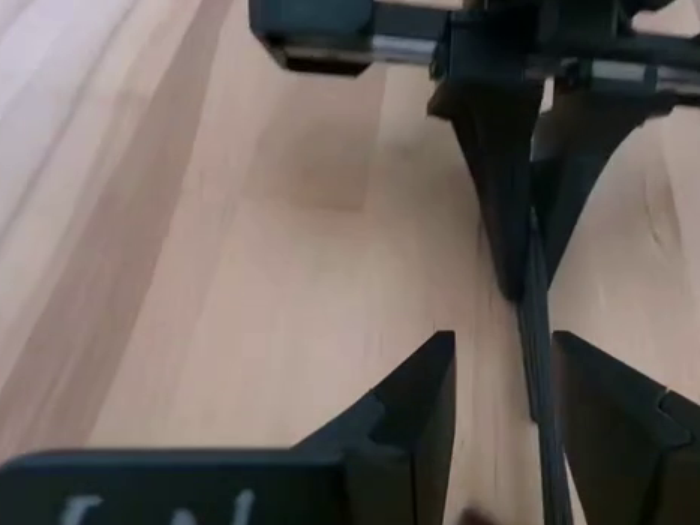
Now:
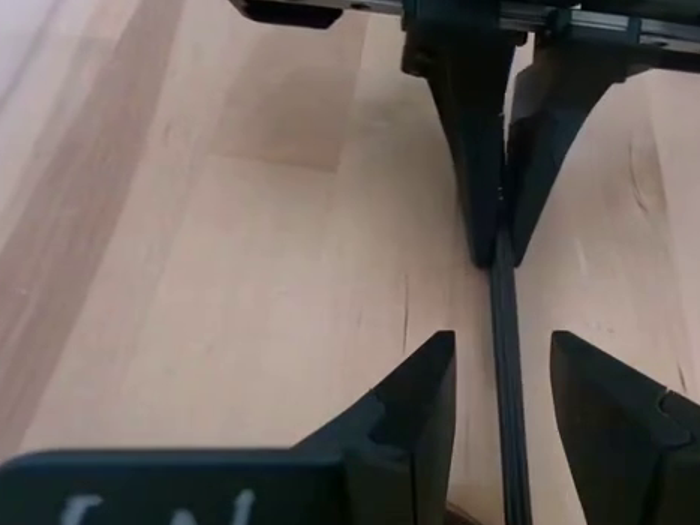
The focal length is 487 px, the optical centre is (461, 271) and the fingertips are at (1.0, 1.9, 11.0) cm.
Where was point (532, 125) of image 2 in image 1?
[557, 162]
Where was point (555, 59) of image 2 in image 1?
[576, 103]
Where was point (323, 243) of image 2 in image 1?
[354, 277]
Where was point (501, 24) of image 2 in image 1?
[527, 74]
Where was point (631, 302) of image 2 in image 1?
[650, 331]
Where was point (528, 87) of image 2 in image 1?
[550, 129]
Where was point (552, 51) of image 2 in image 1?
[572, 97]
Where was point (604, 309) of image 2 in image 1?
[625, 339]
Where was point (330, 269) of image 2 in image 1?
[363, 300]
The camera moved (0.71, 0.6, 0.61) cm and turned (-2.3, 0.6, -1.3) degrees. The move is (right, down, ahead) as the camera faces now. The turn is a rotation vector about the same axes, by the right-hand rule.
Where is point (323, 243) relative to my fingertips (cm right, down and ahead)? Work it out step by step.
Same point in image 1: (354, 277)
Lens distortion: small
With the camera's turn undone = (354, 277) rotated by (2.3, -0.6, 1.3) degrees = (349, 255)
Shift in x = 349 - 323 = 26 px
Pixels from centre = 349 - 461 = -112 px
Depth = (focal length · move right - pixels from centre · move ahead) / shift = (487 · 0.71 - (-112) · 0.61) / 26 = (345.77 - (-68.32)) / 26 = 414.09 / 26 = 15.9 cm
Right of the camera = (x - centre x) · depth / focal length = (323 - 461) · 15.9 / 487 = -4.5 cm
Down from the camera = (y - centre y) · depth / focal length = (243 - 271) · 15.9 / 487 = -0.9 cm
From the fingertips = (right, down, depth) - fingertips = (-4.5, -0.9, 15.9) - (1.0, 1.9, 11.0) = (-5.5, -2.8, 4.9) cm
Between the fingers? no
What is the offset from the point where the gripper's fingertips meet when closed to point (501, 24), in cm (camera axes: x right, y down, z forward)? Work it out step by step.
Same point in image 1: (527, 74)
Lens distortion: small
With the camera's turn undone = (527, 74) rotated by (2.3, -0.6, 1.3) degrees = (528, 53)
Shift in y = 53 - 24 = 29 px
Pixels from centre = 53 - 271 = -218 px
Depth = (focal length · move down - pixels from centre · move ahead) / shift = (487 · 0.6 - (-218) · 0.61) / 29 = (292.2 - (-132.98)) / 29 = 425.18 / 29 = 14.7 cm
Right of the camera = (x - centre x) · depth / focal length = (501 - 461) · 14.7 / 487 = 1.2 cm
Down from the camera = (y - centre y) · depth / focal length = (24 - 271) · 14.7 / 487 = -7.5 cm
From the fingertips = (right, down, depth) - fingertips = (1.2, -7.5, 14.7) - (1.0, 1.9, 11.0) = (0.2, -9.4, 3.7) cm
Between the fingers? no
